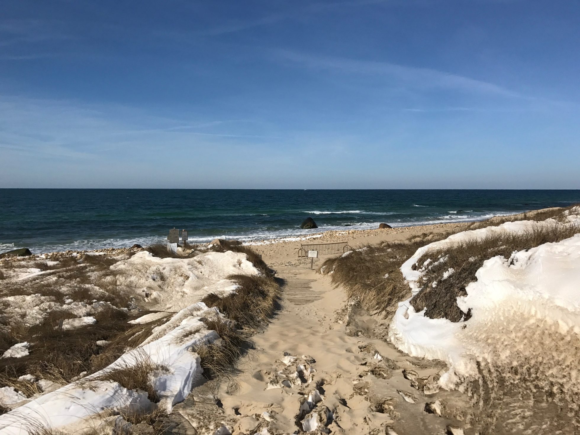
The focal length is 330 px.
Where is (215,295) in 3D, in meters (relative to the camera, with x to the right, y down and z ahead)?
(-1.66, 1.73, 7.25)

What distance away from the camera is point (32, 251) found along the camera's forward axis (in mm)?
24094

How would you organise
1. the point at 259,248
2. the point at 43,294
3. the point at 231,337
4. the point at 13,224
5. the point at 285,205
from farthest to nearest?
the point at 285,205 → the point at 13,224 → the point at 259,248 → the point at 43,294 → the point at 231,337

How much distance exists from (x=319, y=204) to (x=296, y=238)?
48.9 m

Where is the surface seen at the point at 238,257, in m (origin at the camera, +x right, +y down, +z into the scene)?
(-1.79, 1.36, 11.20)

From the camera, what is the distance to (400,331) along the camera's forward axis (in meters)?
5.27

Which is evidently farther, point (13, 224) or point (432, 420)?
point (13, 224)

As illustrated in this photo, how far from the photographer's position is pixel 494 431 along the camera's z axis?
9.52 ft

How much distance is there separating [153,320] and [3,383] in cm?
247

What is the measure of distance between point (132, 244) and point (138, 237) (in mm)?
4803

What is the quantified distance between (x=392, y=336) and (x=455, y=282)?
1.34m

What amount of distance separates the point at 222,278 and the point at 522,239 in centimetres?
788

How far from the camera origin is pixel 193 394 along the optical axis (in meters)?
3.69

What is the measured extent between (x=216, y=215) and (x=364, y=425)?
47.0 metres

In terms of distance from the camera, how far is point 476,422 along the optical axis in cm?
304

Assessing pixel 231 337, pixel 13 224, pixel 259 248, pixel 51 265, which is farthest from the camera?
pixel 13 224

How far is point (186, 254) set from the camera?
1212 cm

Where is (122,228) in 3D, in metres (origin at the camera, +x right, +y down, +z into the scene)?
(-18.40, 1.22, 35.66)

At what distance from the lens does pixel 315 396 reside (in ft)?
12.3

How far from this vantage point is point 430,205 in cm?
7088

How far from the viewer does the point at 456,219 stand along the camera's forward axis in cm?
4288

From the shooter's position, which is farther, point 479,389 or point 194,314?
point 194,314
